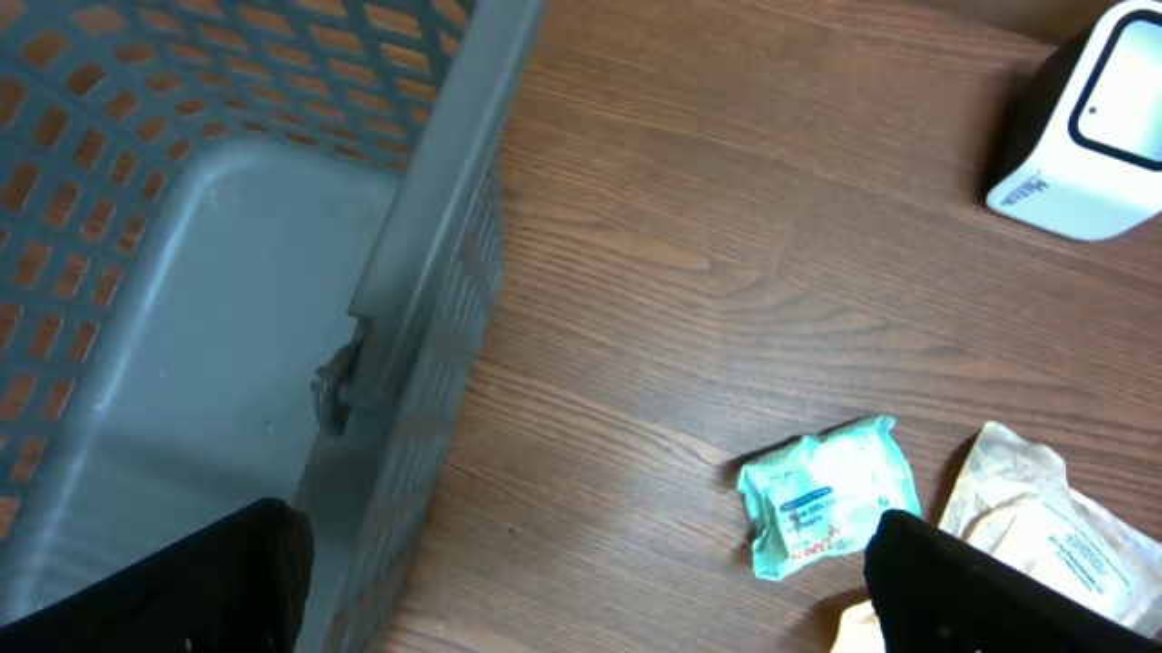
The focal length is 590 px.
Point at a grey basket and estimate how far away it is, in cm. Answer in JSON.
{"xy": [251, 211], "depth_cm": 39.9}
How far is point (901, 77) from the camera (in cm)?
44.1
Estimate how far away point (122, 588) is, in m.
0.064
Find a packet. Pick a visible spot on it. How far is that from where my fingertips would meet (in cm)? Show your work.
Where the fingertips would meet: pixel (576, 536), depth ≈ 9.5 cm
Packet: pixel (821, 487), depth ≈ 36.6 cm
Forward = object depth − fingertip depth = 36.6 − 9.5 = 27.1 cm
Right of the fingertips ≈ 15.0 cm
Down from the fingertips ≈ 6.5 cm
Distance = √(forward² + right² + down²) = √(27.1² + 15.0² + 6.5²) = 31.6 cm
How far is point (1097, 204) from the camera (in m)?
0.375
